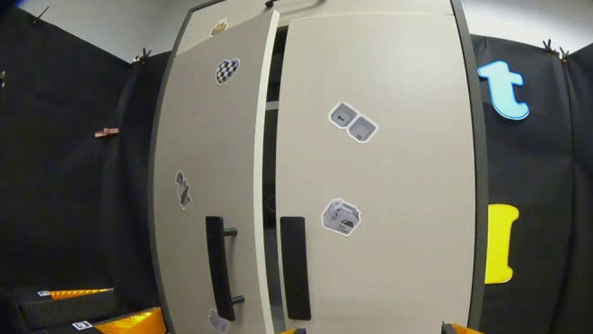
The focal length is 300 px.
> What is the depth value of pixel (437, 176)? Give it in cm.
~30cm
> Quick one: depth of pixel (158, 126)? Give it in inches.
~18in
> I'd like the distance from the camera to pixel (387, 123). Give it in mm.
~318mm
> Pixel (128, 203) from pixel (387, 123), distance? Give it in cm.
~117cm
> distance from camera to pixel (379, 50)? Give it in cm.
~34cm
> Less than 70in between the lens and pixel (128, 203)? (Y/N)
Y
